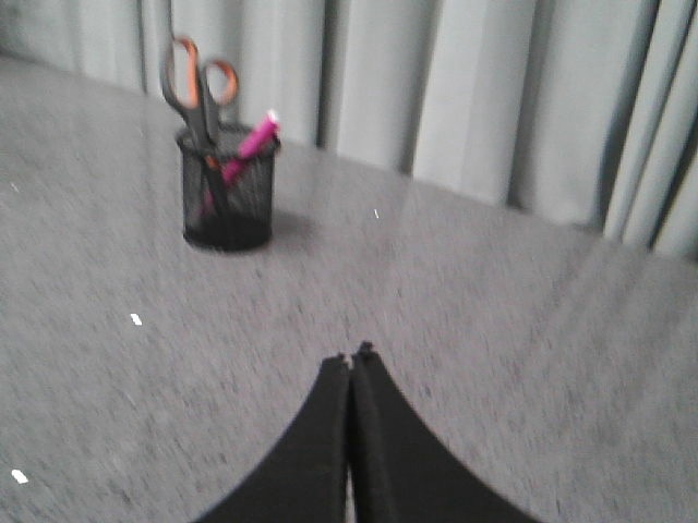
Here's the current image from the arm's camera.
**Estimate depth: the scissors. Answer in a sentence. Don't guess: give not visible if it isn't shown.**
That's 18.2 inches.

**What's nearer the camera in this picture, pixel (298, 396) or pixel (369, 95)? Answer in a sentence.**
That's pixel (298, 396).

